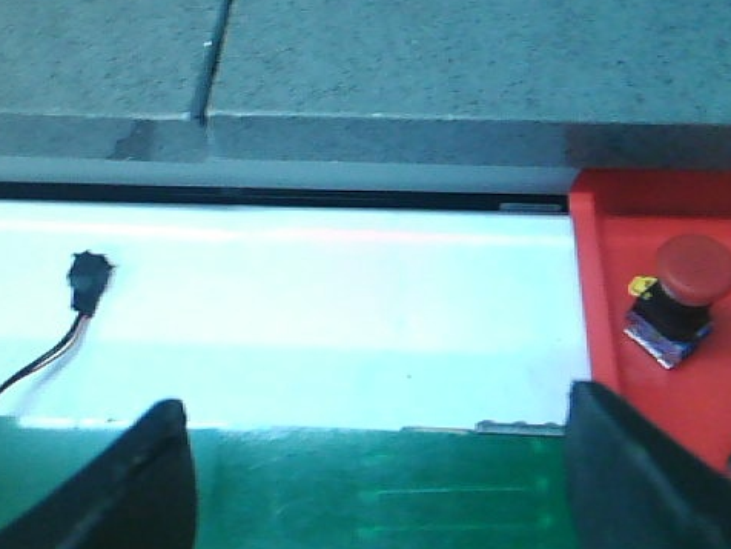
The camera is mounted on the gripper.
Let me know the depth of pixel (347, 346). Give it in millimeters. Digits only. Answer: 440
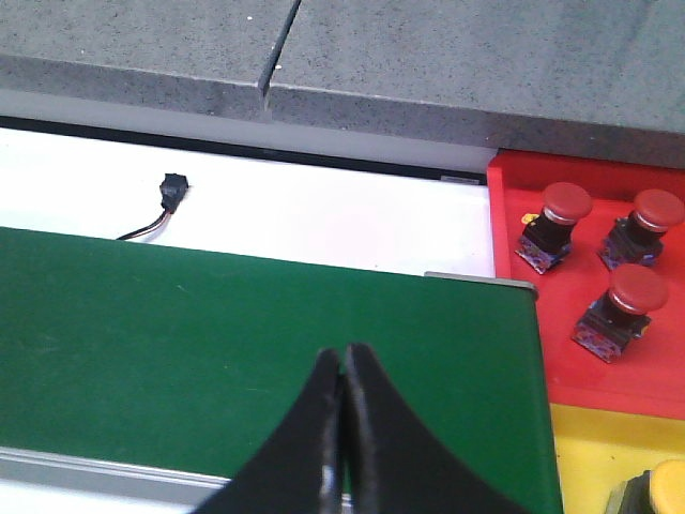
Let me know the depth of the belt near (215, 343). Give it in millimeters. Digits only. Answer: 330
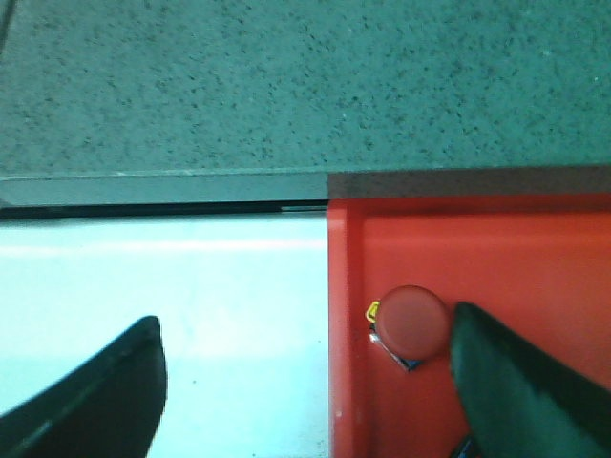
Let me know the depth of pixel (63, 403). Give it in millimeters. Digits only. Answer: 76
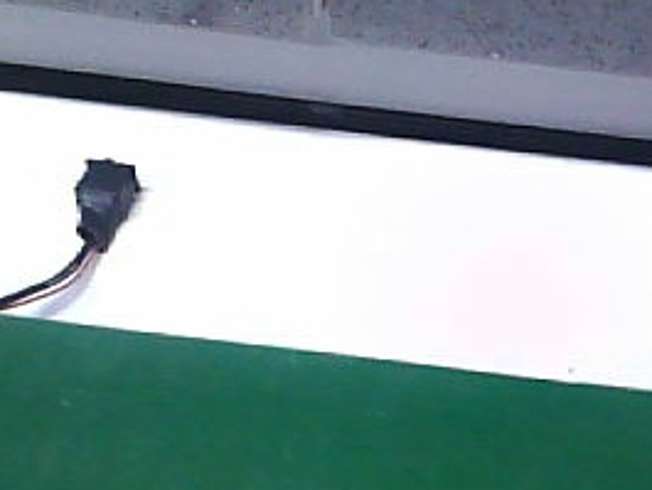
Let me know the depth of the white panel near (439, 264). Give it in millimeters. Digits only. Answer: 492
